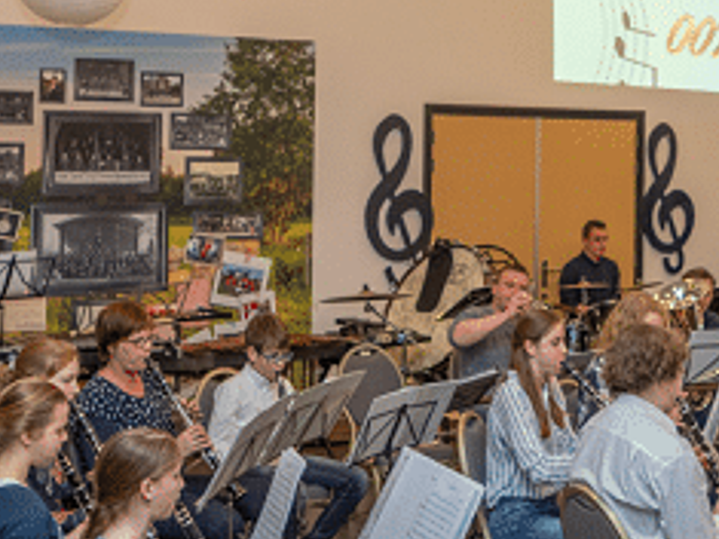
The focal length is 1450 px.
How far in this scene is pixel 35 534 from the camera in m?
3.95

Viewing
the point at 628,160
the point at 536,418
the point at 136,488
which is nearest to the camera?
the point at 136,488

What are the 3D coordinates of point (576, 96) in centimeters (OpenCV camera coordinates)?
(168, -134, 1119)

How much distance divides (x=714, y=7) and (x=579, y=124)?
1.60 metres

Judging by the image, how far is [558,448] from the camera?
5.25 meters

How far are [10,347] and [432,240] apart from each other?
3.52m

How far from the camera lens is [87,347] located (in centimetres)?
829

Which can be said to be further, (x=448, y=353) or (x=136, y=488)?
(x=448, y=353)

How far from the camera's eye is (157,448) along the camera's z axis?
3.54m

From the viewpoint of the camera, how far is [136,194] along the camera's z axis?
9.71 metres

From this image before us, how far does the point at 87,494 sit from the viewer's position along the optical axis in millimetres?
5395

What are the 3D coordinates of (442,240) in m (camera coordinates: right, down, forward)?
(0.60, -0.21, 10.49)

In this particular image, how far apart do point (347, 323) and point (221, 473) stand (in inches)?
180

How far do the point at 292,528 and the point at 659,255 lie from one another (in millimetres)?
6312

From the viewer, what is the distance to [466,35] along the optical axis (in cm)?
1072

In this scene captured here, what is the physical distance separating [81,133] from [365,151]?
1.97m

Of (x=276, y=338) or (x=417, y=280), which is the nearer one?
(x=276, y=338)

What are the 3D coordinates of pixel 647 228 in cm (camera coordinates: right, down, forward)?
(229, -33, 1147)

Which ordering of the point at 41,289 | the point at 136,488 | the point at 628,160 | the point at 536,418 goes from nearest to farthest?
the point at 136,488 < the point at 536,418 < the point at 41,289 < the point at 628,160

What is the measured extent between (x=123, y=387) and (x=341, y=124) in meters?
4.79

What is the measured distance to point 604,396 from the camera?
211 inches

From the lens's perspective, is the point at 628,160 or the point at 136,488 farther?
the point at 628,160

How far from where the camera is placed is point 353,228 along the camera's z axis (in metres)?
10.4
